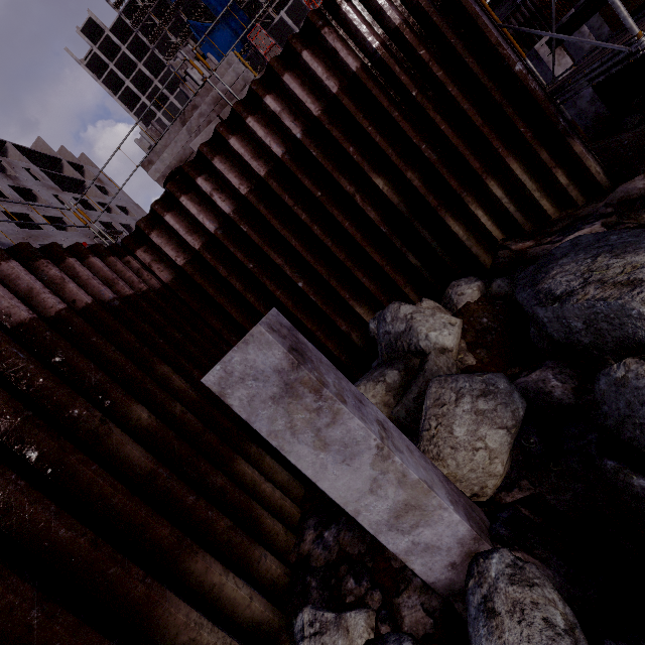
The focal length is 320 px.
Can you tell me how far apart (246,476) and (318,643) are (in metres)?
2.28

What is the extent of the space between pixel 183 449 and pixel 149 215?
499cm

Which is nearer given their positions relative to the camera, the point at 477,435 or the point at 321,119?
the point at 477,435

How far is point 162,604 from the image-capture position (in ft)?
9.21

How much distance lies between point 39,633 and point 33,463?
133cm

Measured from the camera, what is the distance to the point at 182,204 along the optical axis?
6.52 meters

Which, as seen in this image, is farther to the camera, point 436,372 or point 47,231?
point 47,231

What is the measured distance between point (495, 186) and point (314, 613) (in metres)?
7.08

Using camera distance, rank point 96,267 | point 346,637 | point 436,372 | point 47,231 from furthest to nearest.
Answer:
point 47,231
point 96,267
point 436,372
point 346,637

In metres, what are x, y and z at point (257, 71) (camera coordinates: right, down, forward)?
(-11.51, -44.52, 57.09)

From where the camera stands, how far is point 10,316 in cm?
375

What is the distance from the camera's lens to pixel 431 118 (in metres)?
6.00

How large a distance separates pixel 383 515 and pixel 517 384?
8.41 feet

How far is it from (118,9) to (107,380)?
8880 cm

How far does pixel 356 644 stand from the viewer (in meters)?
2.68

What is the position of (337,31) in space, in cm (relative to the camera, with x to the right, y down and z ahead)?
(26, -527, 585)

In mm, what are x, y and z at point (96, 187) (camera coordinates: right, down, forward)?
(-32820, -19517, 46781)

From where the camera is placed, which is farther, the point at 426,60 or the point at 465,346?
the point at 426,60

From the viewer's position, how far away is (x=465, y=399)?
10.7 feet

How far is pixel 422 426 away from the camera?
338 cm

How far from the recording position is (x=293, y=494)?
5332 mm

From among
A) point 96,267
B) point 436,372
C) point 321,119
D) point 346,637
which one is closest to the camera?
point 346,637

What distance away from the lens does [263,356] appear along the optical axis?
225 cm
